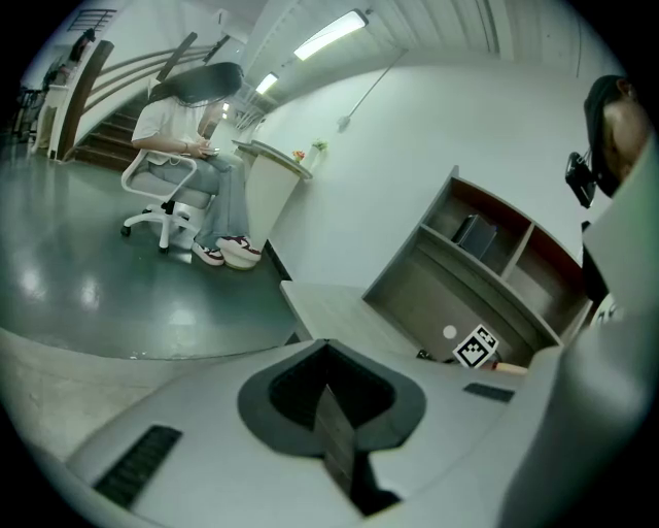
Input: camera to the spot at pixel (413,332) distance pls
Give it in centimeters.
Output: approximately 54.1 centimeters
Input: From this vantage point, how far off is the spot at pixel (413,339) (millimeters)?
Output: approximately 519 millimeters
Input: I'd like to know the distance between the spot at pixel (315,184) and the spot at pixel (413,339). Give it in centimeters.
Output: approximately 114.7 centimeters
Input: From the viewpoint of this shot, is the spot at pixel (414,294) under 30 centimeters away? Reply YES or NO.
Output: NO
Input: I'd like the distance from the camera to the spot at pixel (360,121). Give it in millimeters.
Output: approximately 909 millimeters
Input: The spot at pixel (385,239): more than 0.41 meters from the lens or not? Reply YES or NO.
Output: YES
